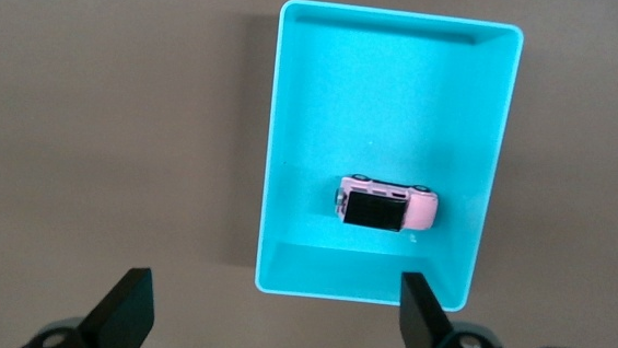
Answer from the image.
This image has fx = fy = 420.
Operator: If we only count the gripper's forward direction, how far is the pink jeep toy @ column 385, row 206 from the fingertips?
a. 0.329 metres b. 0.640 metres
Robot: a. 0.329 metres
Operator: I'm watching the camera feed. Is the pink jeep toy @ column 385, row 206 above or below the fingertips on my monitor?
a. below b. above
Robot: b. above
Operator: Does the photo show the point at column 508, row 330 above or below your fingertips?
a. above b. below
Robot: b. below
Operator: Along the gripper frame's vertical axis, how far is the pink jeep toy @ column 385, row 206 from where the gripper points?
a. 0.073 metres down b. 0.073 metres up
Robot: a. 0.073 metres down
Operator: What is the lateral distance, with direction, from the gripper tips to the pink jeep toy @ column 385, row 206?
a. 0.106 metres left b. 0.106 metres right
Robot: b. 0.106 metres right
